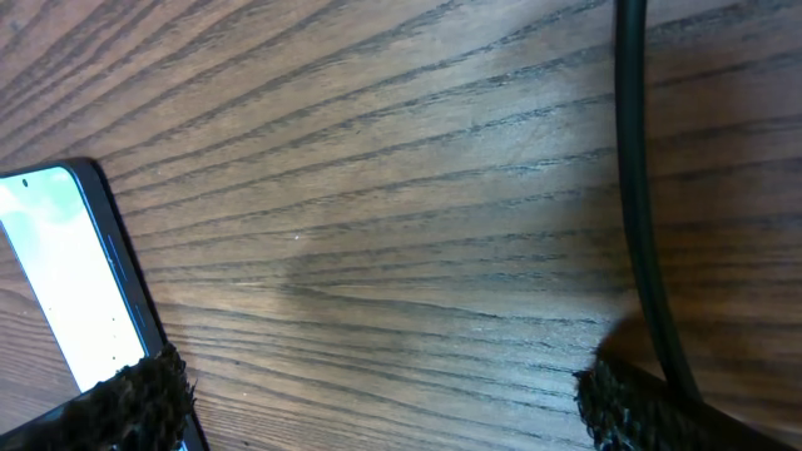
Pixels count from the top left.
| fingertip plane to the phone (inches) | 3 |
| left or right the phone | left |
